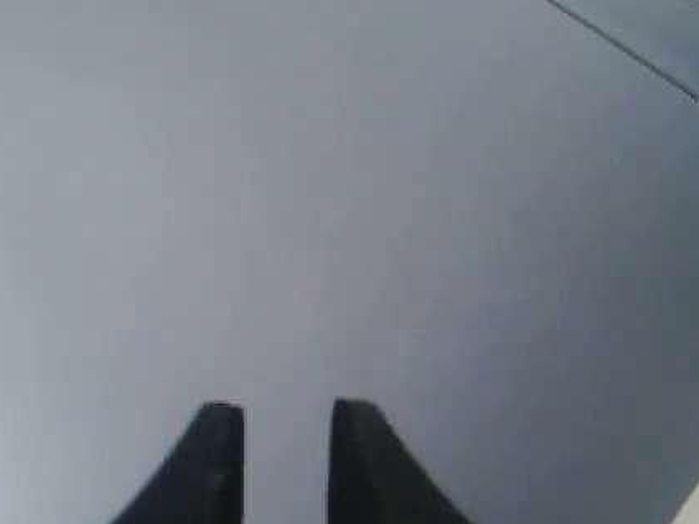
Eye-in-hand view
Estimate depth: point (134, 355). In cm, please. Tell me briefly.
95.7 cm or so.
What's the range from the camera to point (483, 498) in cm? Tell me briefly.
I'd say 94.6 cm.
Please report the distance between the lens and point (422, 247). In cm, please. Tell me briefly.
It's 96.8 cm away.
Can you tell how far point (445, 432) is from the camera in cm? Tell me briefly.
It's about 95.1 cm away.
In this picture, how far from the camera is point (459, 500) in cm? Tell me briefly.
Estimated at 94.7 cm.
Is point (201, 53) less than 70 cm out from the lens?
no
